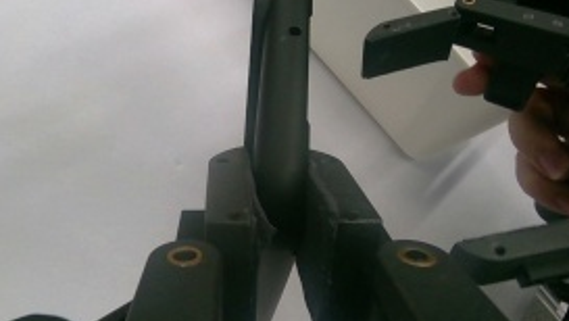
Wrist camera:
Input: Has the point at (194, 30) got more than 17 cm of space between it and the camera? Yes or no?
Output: yes
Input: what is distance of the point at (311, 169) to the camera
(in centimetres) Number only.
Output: 10.1
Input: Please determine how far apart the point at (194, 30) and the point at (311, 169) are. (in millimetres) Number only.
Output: 271
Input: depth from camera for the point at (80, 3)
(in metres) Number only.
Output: 0.307
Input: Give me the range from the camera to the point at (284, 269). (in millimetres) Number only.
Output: 104
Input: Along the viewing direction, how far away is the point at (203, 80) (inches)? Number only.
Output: 12.8
